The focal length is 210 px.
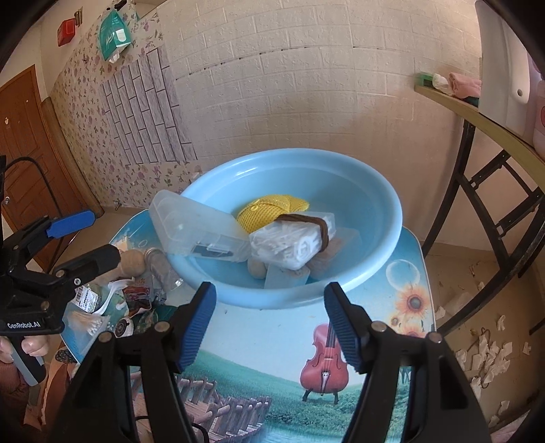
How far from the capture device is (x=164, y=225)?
0.156m

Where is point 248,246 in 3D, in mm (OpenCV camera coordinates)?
(-25, 18, 234)

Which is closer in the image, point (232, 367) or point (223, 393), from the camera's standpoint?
point (223, 393)

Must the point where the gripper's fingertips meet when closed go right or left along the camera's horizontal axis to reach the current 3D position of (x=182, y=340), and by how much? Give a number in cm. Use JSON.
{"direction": "left", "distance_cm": 3.5}

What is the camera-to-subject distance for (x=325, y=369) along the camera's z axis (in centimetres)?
16.2

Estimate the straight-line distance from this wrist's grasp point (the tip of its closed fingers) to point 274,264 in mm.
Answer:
49

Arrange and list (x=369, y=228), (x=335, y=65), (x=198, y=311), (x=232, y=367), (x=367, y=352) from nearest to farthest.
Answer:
(x=367, y=352) → (x=198, y=311) → (x=232, y=367) → (x=369, y=228) → (x=335, y=65)

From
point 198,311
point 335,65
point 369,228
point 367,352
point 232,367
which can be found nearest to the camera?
point 367,352

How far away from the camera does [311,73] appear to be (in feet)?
1.676

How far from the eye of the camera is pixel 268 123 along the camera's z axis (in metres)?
0.688

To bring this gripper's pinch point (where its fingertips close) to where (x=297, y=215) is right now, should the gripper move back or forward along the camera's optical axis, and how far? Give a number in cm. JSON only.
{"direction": "forward", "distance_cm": 6.6}

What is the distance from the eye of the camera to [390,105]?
0.493 meters

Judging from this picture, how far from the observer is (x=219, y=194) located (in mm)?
291

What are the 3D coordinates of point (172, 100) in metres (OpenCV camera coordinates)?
(-0.424, -0.560, 0.702)

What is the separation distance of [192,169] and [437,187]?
109.5 centimetres

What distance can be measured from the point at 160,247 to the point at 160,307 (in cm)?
13.5

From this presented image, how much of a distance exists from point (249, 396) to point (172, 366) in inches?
5.56

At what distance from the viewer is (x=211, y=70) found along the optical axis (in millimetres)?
579

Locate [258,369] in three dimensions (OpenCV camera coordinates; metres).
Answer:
(-0.013, 0.137, 0.171)

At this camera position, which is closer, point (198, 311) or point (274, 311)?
point (198, 311)

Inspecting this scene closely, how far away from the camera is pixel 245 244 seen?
0.747 feet

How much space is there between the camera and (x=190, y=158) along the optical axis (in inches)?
35.95

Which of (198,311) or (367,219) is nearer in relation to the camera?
(198,311)

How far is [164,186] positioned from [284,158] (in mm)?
1052

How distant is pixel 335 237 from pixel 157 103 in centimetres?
98.0

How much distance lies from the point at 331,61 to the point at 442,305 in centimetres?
100.1

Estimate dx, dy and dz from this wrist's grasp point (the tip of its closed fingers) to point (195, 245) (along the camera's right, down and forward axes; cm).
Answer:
(-6.8, -2.3, 4.7)
